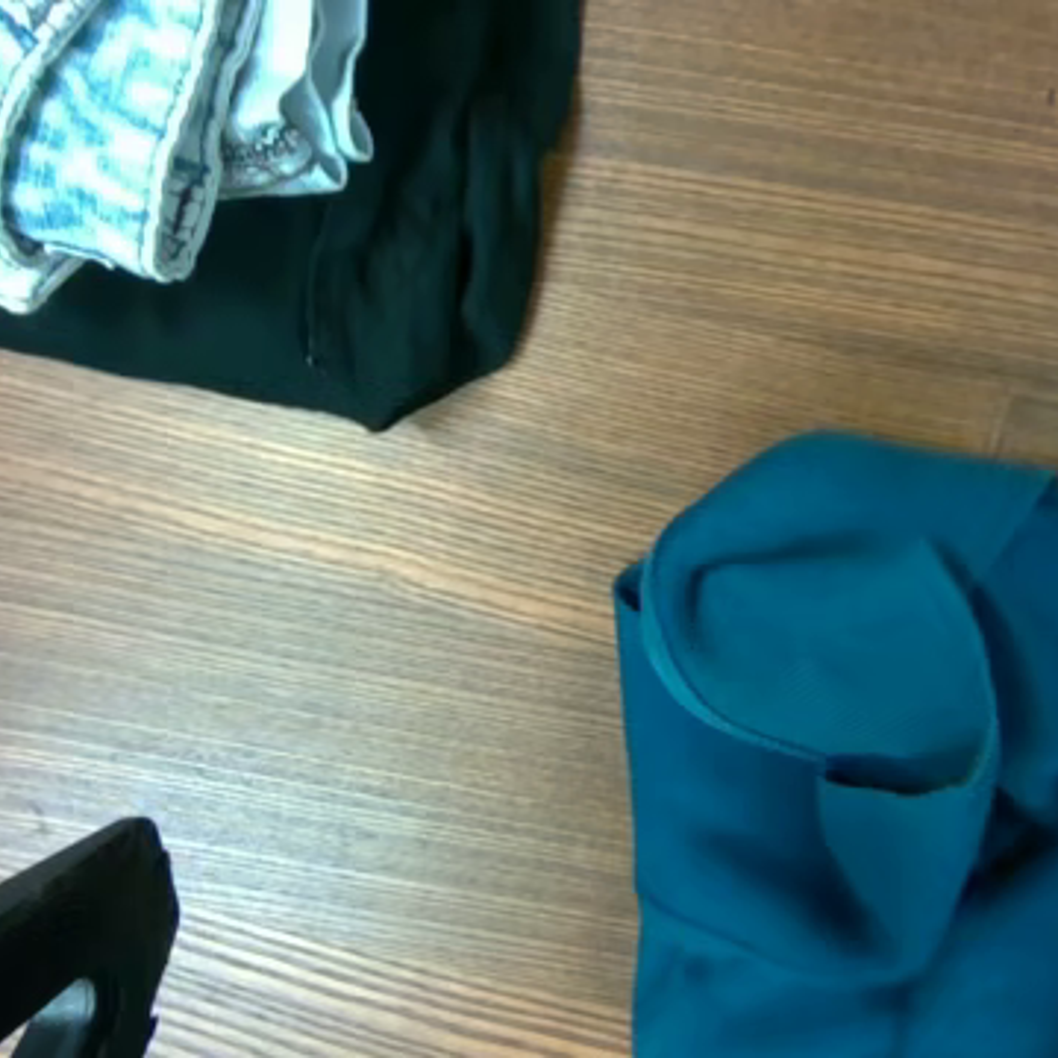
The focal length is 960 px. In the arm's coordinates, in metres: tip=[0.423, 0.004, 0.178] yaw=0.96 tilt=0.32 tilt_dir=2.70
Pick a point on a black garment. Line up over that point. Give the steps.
Black garment: at (348, 310)
Going straight down, the gripper lands at: (668, 562)
Gap right in the picture ≈ -0.082 m
Gap up in the picture ≈ 0.067 m
Picture right, in the arm's axes = (cos(yaw), sin(yaw)) = (cos(0.96), sin(0.96)) = (0.574, 0.819)
Picture up, in the arm's axes = (-sin(yaw), cos(yaw)) = (-0.819, 0.574)
Move = gap right × picture right + gap up × picture up = -0.082 × (0.574, 0.819) + 0.067 × (-0.819, 0.574) = (-0.102, -0.029) m
Target = tip + move = (0.423, 0.004) + (-0.102, -0.029) = (0.321, -0.025) m
Distance to move = √((-0.102)² + (-0.029)²) = 0.106 m
Lined up before the move (within 0.02 m)? 0.106 ≥ 0.02, so no
